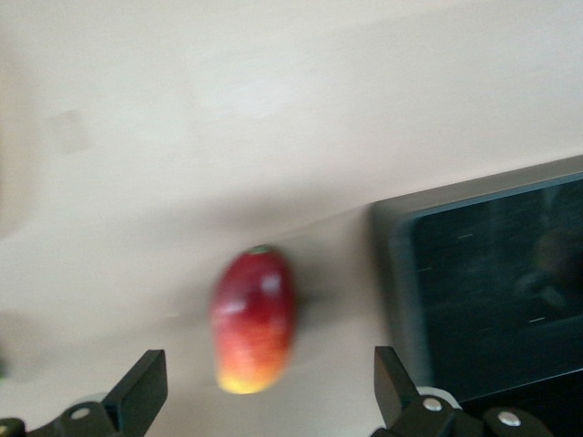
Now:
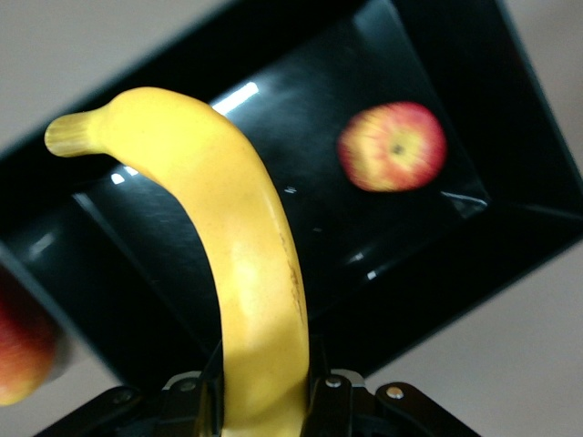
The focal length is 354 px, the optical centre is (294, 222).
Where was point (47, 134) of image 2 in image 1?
out of view
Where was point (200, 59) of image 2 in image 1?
out of view
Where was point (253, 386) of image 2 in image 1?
out of view
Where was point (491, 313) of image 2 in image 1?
out of view
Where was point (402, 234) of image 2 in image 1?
out of view
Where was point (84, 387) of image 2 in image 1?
[274, 391]
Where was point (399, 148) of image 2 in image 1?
out of view
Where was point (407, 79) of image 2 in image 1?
out of view
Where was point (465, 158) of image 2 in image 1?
out of view
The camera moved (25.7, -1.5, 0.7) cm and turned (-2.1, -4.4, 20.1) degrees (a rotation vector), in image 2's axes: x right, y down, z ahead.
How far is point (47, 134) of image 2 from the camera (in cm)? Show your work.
Same point in image 1: out of view, so can't triangulate
Depth by eye ≈ 14.0 cm
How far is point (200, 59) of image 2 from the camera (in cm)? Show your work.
Same point in image 1: out of view, so can't triangulate
Depth by eye ≈ 21.9 cm
